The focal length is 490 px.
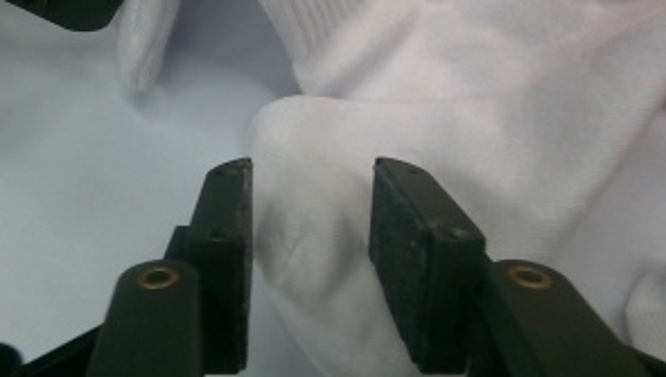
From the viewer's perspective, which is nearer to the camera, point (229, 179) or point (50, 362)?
point (50, 362)

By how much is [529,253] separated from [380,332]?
3.2 cm

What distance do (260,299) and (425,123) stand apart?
0.191ft

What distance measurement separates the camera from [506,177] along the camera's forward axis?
101 mm

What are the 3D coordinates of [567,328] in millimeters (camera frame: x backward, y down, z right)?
(-64, 17, 28)

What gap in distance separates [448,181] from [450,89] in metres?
0.024

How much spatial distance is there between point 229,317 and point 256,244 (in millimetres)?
33

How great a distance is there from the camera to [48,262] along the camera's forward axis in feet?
0.439

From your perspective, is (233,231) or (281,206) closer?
(233,231)

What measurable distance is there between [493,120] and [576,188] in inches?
0.86

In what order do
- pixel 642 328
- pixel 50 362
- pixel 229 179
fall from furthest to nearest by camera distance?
pixel 642 328, pixel 229 179, pixel 50 362

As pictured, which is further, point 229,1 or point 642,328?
point 229,1

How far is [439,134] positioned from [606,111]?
0.031 m

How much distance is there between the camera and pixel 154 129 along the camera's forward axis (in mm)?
140

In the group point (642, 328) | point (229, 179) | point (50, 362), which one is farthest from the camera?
point (642, 328)

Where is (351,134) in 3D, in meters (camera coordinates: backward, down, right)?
(-0.113, -0.012, 0.004)

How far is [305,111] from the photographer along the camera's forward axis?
116 mm

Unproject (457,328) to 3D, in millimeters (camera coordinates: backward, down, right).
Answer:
(-78, 21, 19)

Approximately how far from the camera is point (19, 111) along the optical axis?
0.148m

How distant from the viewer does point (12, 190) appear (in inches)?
5.55

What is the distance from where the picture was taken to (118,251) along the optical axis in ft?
0.431

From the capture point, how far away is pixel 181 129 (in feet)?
0.455

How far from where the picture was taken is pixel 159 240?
0.131 meters
